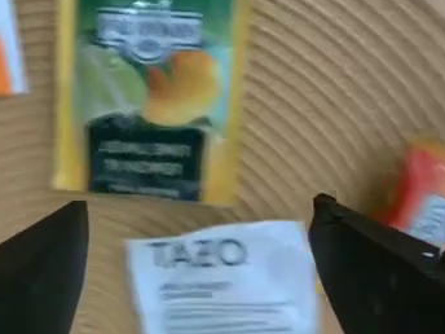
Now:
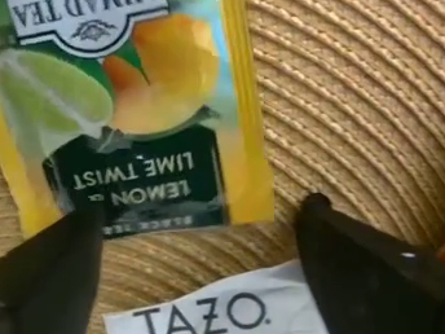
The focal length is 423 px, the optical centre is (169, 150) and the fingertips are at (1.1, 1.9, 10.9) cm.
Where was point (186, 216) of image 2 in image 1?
[174, 189]
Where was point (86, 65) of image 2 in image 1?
[137, 67]
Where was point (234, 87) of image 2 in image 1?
[225, 108]
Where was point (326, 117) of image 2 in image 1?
[283, 134]
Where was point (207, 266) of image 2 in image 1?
[195, 217]
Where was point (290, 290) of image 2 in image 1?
[265, 241]
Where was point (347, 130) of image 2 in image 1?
[296, 144]
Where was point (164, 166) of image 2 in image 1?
[167, 150]
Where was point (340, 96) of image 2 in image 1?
[296, 121]
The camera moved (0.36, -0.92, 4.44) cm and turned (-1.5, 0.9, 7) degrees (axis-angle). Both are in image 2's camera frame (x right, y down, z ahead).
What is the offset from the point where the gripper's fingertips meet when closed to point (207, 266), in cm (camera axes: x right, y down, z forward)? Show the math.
Same point in image 1: (195, 217)
Lens distortion: small
Without the rotation = (195, 217) rotated by (1.5, -0.9, -7) degrees = (196, 202)
Parallax in y = 202 - 266 = -64 px
Pixels from centre = 202 - 150 = 52 px
Depth = (focal length × move down - pixels from centre × move ahead) / parallax = (423 × (-0.92) - 52 × 4.44) / (-64) = (-389.16 - 230.88) / (-64) = -620.04 / (-64) = 9.7 cm
Right of the camera = (x - centre x) × depth / focal length = (207 - 169) × 9.7 / 423 = 0.9 cm
Down from the camera = (y - centre y) × depth / focal length = (266 - 150) × 9.7 / 423 = 2.7 cm
Offset = (right, down, depth) - fingertips = (0.9, 2.7, 9.7) - (1.1, 1.9, 10.9) = (-0.2, 0.8, -1.2) cm
Between the fingers? yes
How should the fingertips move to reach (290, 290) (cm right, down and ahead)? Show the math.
Same point in image 1: (265, 241)
Lens distortion: small
Without the rotation = (265, 241) rotated by (1.5, -0.9, -7) degrees = (267, 217)
Parallax in y = 217 - 290 = -73 px
Pixels from centre = 217 - 150 = 67 px
Depth = (focal length × move down - pixels from centre × move ahead) / parallax = (423 × (-0.92) - 67 × 4.44) / (-73) = (-389.16 - 297.48) / (-73) = -686.64 / (-73) = 9.4 cm
Right of the camera = (x - centre x) × depth / focal length = (290 - 169) × 9.4 / 423 = 2.7 cm
Down from the camera = (y - centre y) × depth / focal length = (290 - 150) × 9.4 / 423 = 3.1 cm
Offset = (right, down, depth) - fingertips = (2.7, 3.1, 9.4) - (1.1, 1.9, 10.9) = (1.6, 1.2, -1.5) cm
Between the fingers? yes
